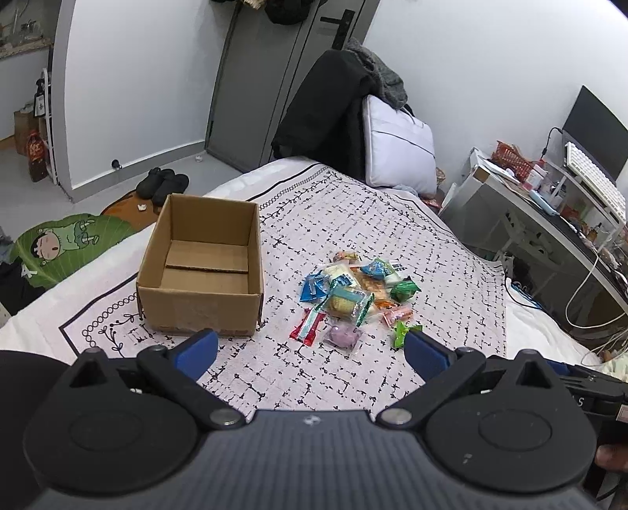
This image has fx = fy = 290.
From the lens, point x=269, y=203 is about 631 millimetres away.
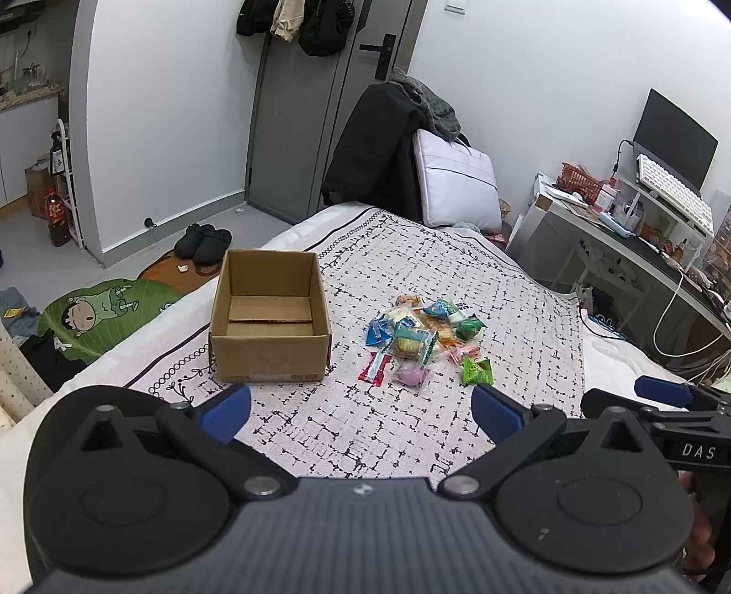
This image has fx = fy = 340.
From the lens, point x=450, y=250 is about 839 millimetres away.
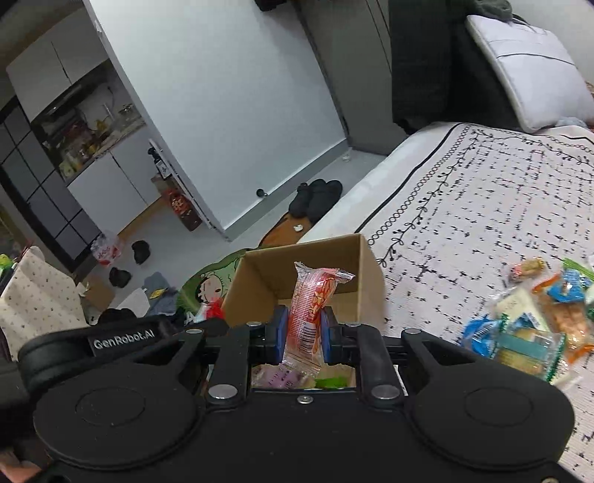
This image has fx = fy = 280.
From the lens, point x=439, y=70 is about 424 millimetres away.
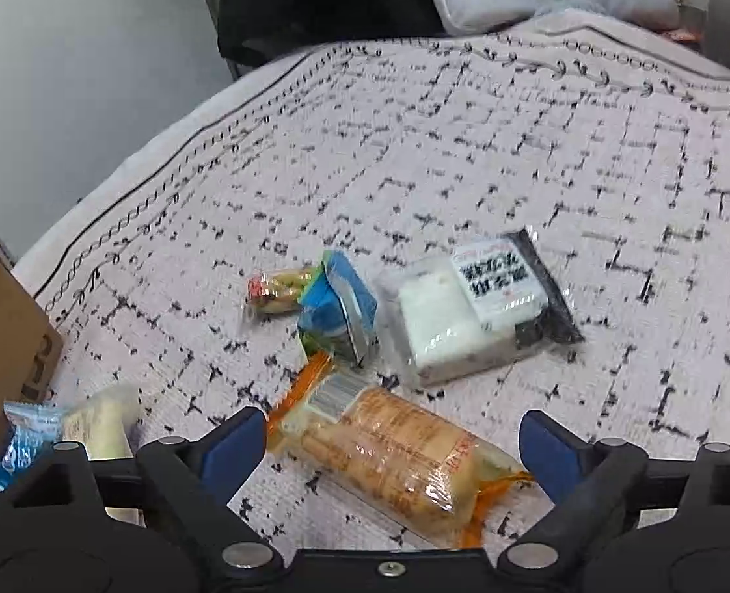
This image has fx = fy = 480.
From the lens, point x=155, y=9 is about 1158 millimetres away.
